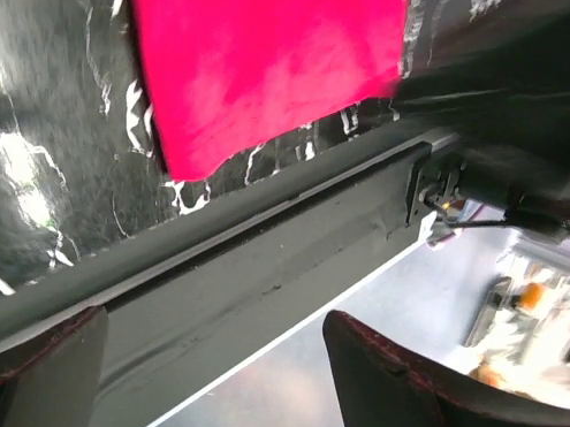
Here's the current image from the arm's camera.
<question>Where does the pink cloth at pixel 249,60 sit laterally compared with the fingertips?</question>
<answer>The lateral offset of the pink cloth at pixel 249,60 from the gripper fingertips is 1.6 cm to the right.</answer>
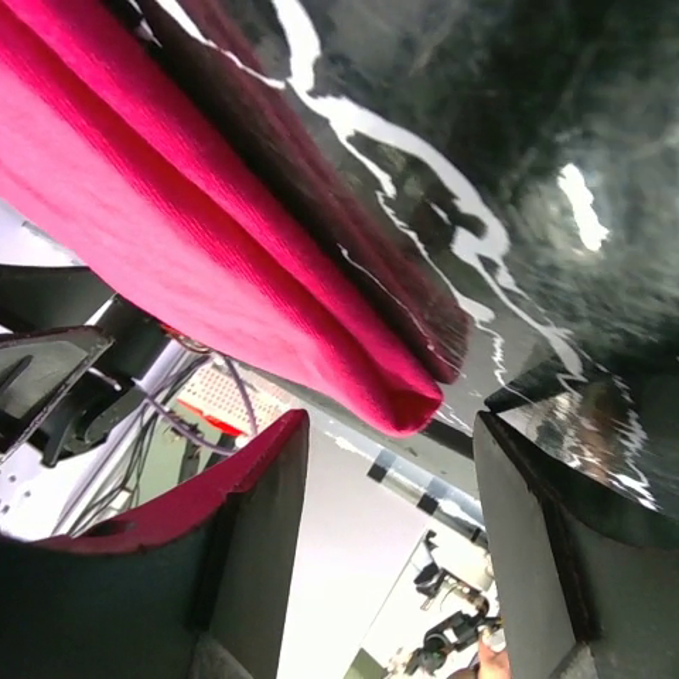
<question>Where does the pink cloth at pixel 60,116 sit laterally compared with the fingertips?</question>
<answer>The lateral offset of the pink cloth at pixel 60,116 from the gripper fingertips is 4.7 cm to the left.</answer>
